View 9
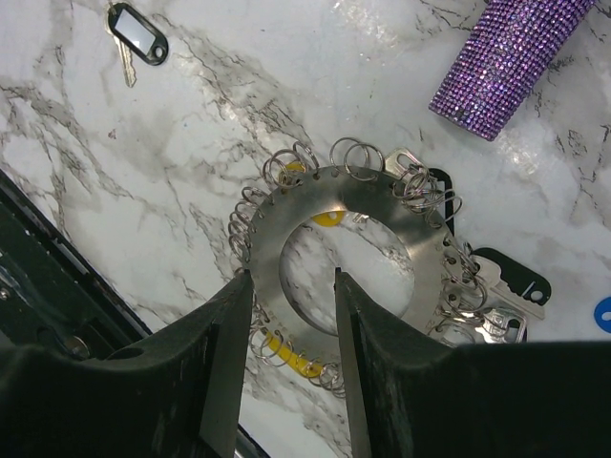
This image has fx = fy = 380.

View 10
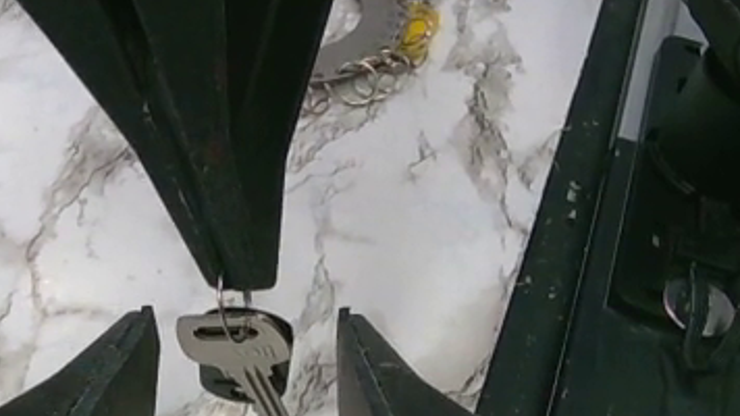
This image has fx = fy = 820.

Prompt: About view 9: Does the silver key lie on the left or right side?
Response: Right

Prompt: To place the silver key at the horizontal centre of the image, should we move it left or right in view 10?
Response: Right

